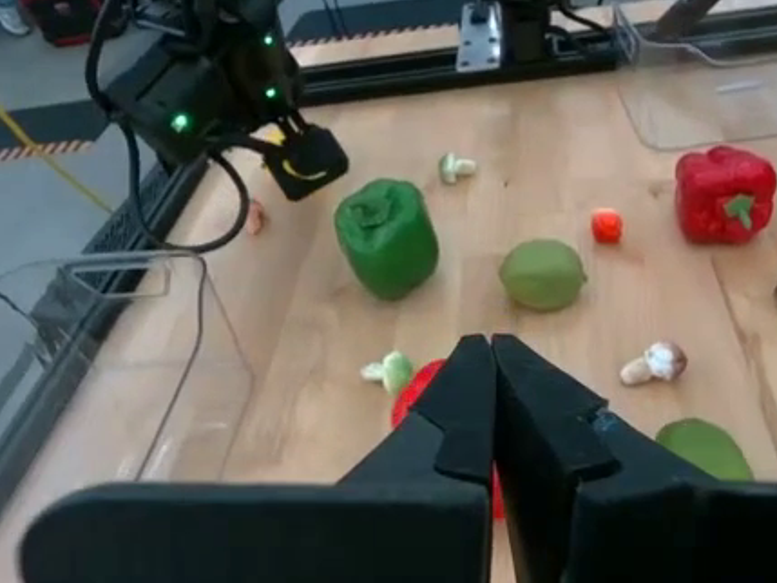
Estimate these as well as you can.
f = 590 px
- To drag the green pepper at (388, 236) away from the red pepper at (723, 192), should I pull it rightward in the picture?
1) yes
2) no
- 2
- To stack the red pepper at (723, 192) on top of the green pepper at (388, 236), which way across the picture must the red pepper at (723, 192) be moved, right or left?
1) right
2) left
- 2
